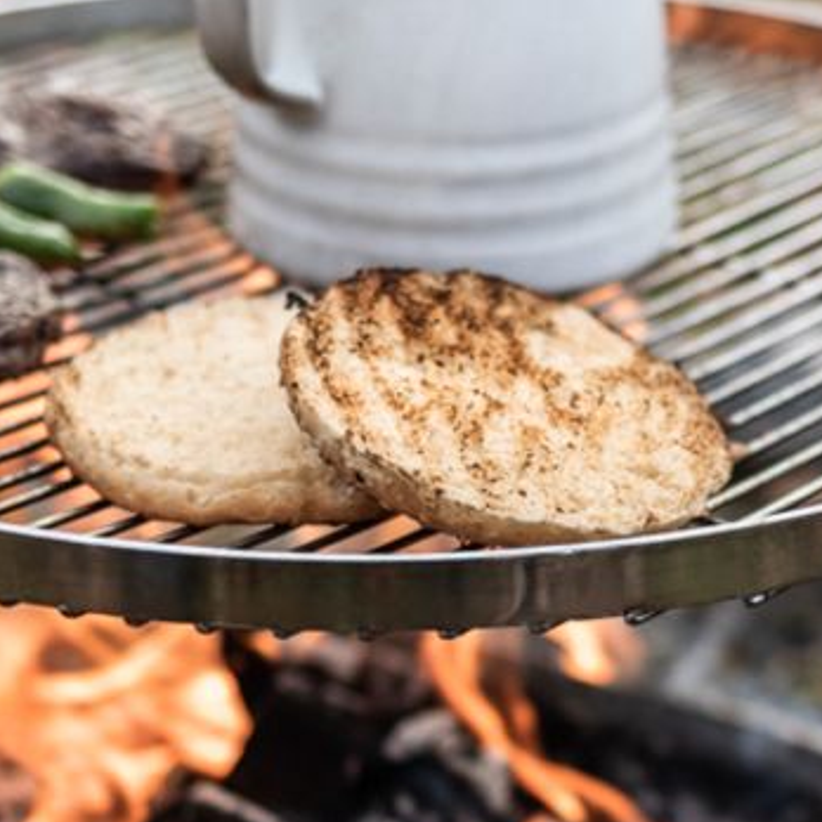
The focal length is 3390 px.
Can you estimate how long the toasted bread slice at column 499, row 412 is in centimetres?
Answer: 12.2
Can you tell me which is farther away, the toasted bread slice at column 499, row 412 or the burning log at column 768, row 809?
Answer: burning log
